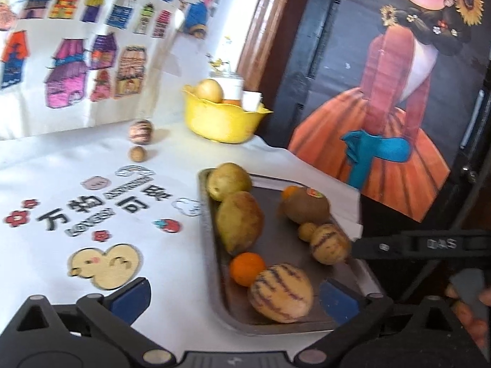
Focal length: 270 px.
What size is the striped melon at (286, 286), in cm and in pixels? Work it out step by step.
Physical size ≈ 4.6 cm
Endpoints: (269, 318), (297, 267)
Size in the image = √((297 − 269)² + (318 − 267)²) = 58 px
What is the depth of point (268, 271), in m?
0.203
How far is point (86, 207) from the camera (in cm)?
27.0
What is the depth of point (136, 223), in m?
0.276
